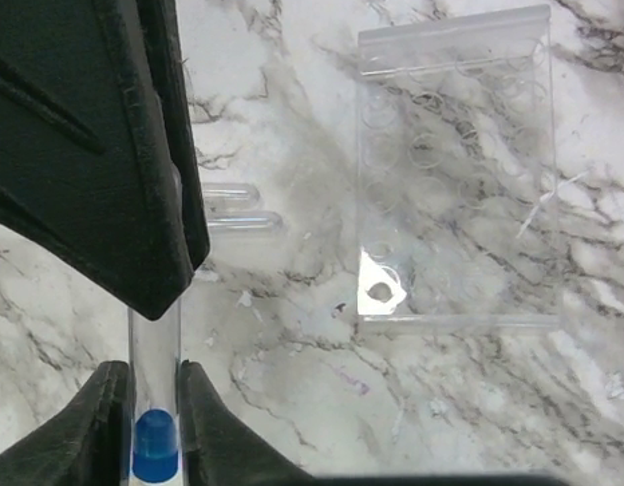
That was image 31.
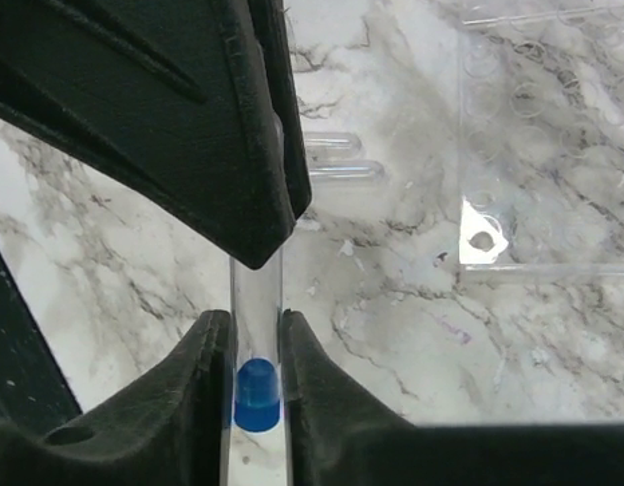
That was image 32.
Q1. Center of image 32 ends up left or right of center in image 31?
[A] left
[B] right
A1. A

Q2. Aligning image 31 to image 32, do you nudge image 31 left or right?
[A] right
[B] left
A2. A

